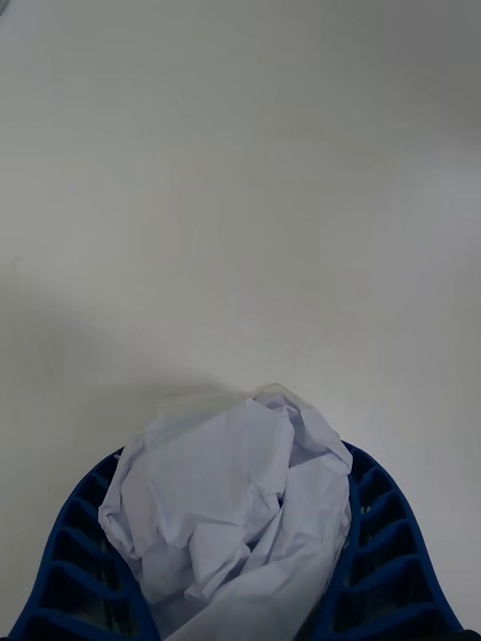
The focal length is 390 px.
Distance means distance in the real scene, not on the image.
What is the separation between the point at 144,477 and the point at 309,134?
0.175m

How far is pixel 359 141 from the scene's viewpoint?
0.195m

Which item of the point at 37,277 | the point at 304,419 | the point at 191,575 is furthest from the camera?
the point at 37,277

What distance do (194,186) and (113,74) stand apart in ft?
0.248

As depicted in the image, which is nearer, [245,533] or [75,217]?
[245,533]

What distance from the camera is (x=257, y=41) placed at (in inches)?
8.17

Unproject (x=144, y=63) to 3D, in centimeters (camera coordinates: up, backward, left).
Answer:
(13.2, -19.9, 4.8)

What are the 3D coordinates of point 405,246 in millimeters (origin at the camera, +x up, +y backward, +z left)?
(35, -180, -76)

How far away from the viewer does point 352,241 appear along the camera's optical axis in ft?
0.591

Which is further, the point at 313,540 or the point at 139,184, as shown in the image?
the point at 139,184

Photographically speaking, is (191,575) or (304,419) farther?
(304,419)

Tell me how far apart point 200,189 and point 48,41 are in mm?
113

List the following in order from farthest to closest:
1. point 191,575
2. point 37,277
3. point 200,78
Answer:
point 200,78
point 37,277
point 191,575

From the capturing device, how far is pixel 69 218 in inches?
6.95

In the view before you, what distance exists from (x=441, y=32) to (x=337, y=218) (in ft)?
0.438

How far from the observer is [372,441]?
0.520ft

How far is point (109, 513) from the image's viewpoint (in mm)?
92

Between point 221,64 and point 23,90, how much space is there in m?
0.099

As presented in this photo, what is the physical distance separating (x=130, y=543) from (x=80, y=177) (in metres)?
0.158

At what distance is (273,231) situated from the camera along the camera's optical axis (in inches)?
7.09

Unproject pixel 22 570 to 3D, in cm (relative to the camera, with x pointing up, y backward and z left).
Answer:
(-9.0, -14.1, 7.8)

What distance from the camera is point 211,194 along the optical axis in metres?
0.184

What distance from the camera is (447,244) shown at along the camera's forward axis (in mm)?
182
